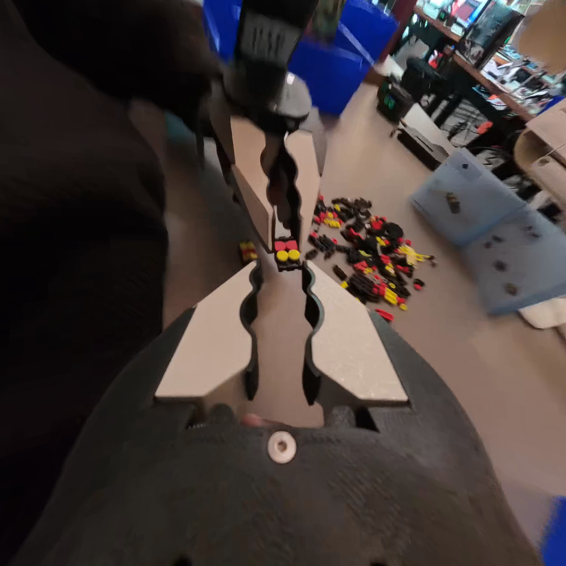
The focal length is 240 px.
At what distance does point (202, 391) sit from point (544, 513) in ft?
1.244

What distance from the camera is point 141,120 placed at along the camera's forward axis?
0.324 meters

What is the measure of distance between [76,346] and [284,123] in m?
0.211

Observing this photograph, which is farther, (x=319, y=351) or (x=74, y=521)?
(x=319, y=351)

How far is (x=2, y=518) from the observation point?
123mm

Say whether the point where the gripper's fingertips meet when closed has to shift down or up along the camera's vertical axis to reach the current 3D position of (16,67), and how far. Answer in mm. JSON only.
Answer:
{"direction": "up", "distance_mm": 107}

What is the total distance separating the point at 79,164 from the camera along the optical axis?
0.429 ft

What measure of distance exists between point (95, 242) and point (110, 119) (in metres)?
0.098

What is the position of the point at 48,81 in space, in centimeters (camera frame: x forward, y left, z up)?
(14.7, 14.5, 12.5)

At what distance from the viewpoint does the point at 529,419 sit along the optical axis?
0.284 m

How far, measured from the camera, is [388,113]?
63.1 cm

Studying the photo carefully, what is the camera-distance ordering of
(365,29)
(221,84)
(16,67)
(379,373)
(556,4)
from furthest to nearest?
(556,4) → (365,29) → (221,84) → (16,67) → (379,373)

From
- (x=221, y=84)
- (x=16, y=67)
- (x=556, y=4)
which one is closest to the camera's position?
(x=16, y=67)

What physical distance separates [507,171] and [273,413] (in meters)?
2.387

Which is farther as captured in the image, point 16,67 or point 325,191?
point 325,191

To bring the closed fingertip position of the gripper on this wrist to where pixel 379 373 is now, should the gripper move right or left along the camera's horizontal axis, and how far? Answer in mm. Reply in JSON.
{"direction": "right", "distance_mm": 28}

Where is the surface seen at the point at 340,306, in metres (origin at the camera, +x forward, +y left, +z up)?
(0.095, -0.023, -0.010)

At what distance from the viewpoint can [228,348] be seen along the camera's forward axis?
0.077 metres

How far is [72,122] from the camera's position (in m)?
0.146

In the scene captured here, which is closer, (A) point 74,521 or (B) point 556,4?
(A) point 74,521

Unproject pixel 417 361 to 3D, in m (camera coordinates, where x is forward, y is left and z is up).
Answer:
(0.073, -0.041, -0.024)

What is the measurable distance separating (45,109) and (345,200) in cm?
33.6

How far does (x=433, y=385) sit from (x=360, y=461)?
3.3 cm

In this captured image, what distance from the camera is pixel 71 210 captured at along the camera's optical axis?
0.428 ft

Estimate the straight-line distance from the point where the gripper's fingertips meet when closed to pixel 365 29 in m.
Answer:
0.874

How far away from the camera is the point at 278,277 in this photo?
0.267m

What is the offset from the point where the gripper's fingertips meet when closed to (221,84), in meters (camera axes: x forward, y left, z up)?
(0.026, 0.046, 0.135)
